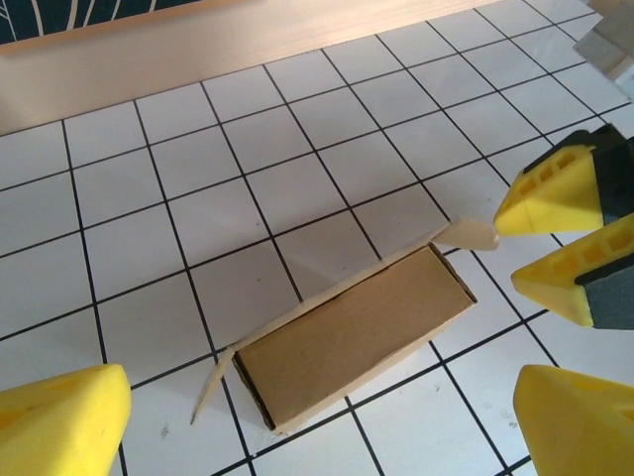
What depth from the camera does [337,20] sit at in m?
0.602

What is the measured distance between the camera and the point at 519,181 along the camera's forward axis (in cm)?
23.4

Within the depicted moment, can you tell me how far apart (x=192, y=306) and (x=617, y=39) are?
15.12 inches

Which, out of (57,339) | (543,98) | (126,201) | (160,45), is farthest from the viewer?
(543,98)

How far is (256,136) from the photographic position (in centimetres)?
53.1

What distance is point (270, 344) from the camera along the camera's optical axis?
234 millimetres

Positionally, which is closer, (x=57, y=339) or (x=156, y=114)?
(x=57, y=339)

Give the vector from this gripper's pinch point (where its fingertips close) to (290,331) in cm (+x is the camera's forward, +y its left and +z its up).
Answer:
(14.4, 1.6, -2.1)

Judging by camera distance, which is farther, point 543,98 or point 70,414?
point 543,98

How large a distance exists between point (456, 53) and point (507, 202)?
1.624ft

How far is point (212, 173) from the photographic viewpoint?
1.635 feet

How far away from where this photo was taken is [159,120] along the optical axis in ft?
1.787

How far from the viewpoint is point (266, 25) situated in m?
0.561

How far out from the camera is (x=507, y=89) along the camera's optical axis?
583 mm

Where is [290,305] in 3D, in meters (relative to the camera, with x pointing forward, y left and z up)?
(0.409, 0.025, -0.068)

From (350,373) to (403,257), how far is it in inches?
3.32

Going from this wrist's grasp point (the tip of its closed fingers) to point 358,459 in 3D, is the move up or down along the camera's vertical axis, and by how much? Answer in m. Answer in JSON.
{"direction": "down", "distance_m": 0.156}

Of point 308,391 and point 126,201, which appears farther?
point 126,201

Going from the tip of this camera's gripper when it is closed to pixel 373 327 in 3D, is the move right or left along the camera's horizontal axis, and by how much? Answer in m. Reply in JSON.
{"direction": "right", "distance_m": 0.035}

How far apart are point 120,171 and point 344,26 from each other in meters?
0.403

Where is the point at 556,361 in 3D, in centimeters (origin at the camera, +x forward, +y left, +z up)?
(38.1, -23.7, -11.9)

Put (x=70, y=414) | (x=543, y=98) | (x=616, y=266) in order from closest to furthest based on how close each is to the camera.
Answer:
(x=70, y=414) < (x=616, y=266) < (x=543, y=98)

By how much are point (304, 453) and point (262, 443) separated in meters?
0.038

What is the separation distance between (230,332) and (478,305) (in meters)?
0.259

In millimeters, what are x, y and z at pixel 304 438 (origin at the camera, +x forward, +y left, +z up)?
(346, 9, -176)

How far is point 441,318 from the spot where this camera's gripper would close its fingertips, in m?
0.171

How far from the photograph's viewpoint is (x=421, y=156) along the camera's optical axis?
0.516 metres
